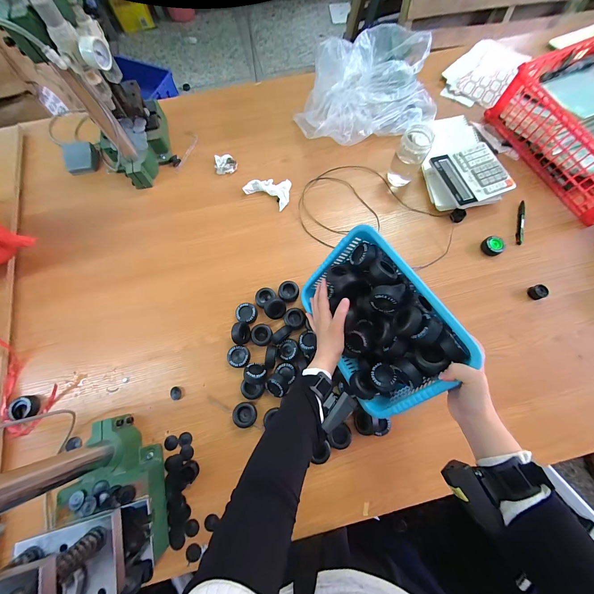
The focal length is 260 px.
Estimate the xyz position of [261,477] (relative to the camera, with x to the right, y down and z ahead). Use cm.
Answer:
(-4.5, 23.1, 32.9)

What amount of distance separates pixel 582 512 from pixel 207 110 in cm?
169.8

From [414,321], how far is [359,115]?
2.157ft

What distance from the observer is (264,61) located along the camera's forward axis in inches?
78.54

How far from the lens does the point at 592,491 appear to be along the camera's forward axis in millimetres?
1086

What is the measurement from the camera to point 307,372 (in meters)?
0.43

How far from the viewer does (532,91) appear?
0.69 meters

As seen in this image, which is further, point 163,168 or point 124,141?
point 163,168

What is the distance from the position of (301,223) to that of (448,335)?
18.24 inches

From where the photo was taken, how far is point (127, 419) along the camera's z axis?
556 mm

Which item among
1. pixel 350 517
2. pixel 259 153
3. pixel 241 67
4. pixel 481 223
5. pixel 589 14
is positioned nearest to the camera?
pixel 350 517

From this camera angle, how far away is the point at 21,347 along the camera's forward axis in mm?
652

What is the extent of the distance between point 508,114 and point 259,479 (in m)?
1.13

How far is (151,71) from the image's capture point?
1685 mm

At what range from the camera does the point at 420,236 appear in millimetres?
714

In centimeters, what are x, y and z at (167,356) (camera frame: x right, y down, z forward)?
(-30.9, 14.2, 61.1)

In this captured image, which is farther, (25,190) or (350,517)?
(25,190)

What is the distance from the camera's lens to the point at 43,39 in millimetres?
403

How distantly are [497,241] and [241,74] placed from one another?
219.0cm

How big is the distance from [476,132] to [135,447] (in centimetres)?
120.6

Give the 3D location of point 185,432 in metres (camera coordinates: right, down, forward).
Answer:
(-0.247, 0.299, 0.567)

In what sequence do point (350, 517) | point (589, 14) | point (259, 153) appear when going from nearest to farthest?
1. point (350, 517)
2. point (259, 153)
3. point (589, 14)

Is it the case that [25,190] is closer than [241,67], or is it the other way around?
[25,190]
